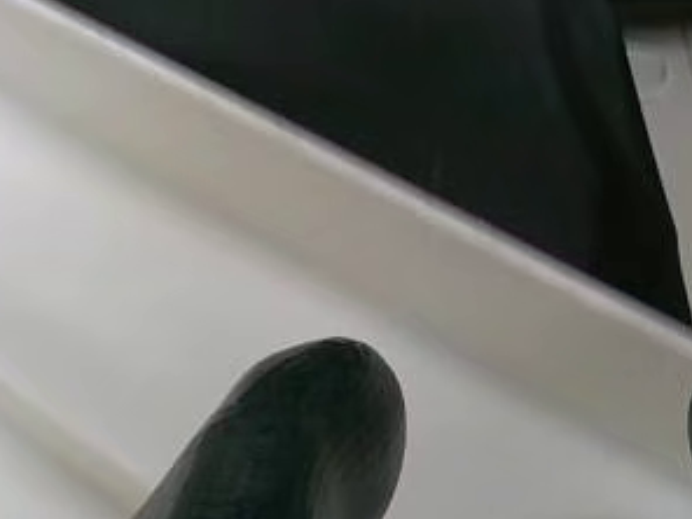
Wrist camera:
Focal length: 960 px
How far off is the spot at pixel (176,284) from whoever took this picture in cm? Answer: 17.3 centimeters
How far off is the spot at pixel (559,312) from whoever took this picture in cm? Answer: 14.0 centimeters
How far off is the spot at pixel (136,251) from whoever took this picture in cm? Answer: 17.9 centimeters
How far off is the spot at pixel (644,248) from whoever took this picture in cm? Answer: 17.7 centimeters
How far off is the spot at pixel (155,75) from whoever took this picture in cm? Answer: 18.2 centimeters
